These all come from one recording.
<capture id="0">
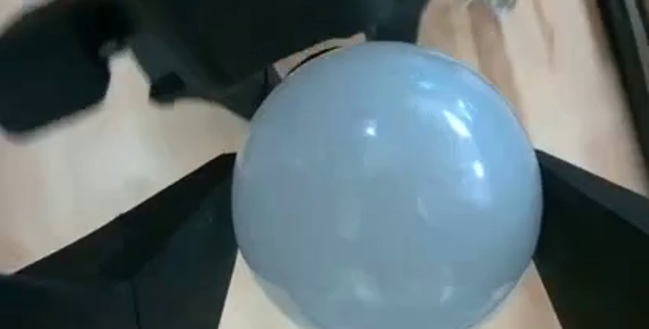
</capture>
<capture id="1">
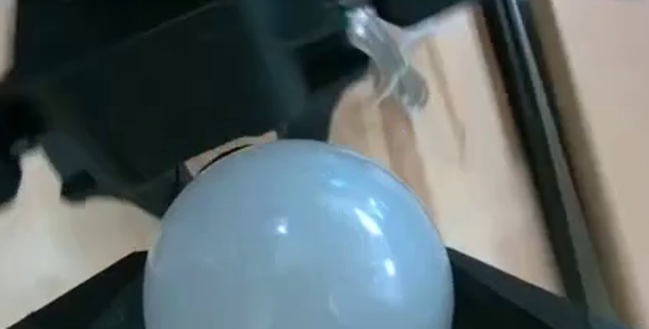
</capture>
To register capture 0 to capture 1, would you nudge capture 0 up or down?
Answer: Down
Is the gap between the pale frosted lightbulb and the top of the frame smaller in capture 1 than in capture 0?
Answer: No
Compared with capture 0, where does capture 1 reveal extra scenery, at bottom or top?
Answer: Top
